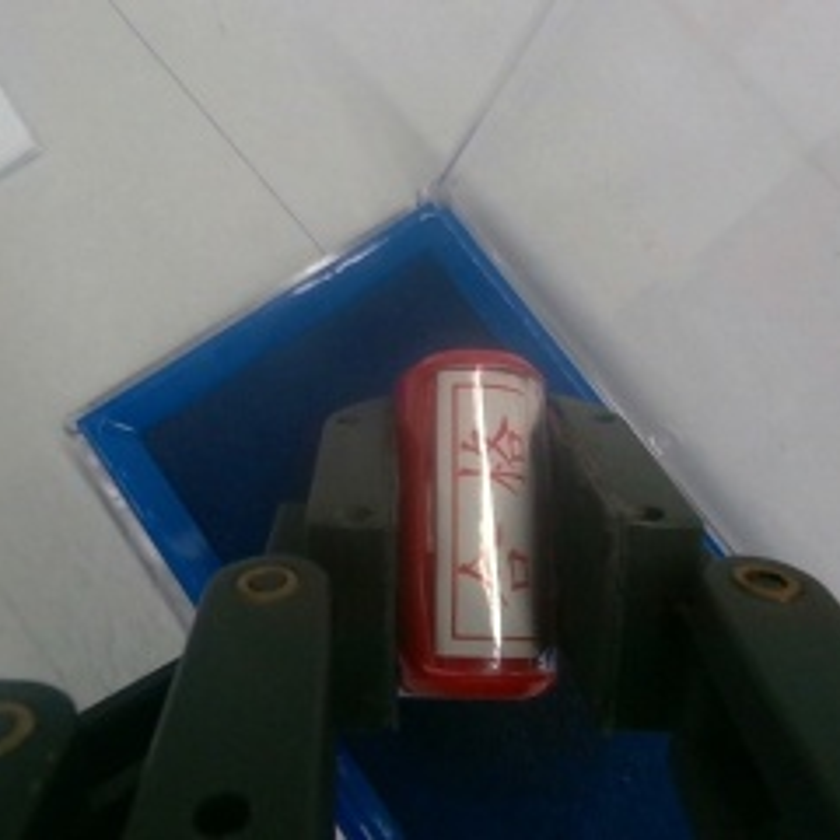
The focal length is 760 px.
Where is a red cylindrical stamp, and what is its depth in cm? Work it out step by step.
Pixel: (470, 393)
Edge pixels: (471, 351), (476, 697)
Apparent size = sqrt((476 - 471)^2 + (697 - 351)^2) = 346 px
True size: about 4.1 cm
Distance from the camera = focal length * true size / apparent size = 760 * 4.1 / 346 = 9.0 cm
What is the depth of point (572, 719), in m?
0.13
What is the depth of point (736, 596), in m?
0.07
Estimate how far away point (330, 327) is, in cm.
14.6
